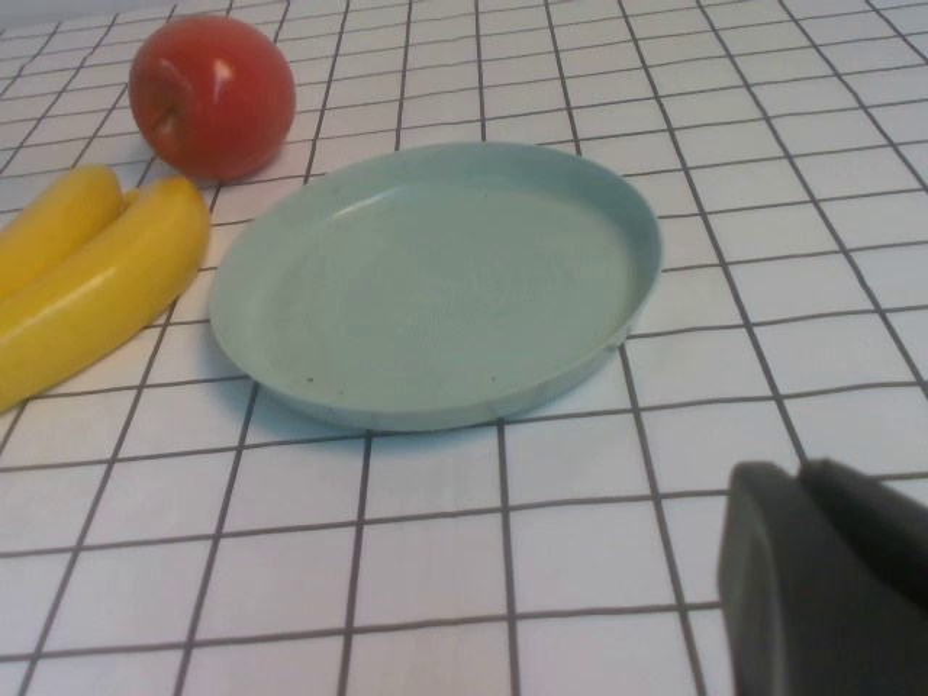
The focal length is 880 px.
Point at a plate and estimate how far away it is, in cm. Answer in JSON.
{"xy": [440, 286], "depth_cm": 39.5}
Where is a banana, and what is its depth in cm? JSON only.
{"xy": [89, 305], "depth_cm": 37.2}
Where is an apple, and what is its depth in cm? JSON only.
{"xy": [210, 83], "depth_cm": 43.5}
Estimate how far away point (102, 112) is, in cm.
60.1
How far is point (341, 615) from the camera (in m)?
0.278
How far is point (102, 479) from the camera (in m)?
0.339
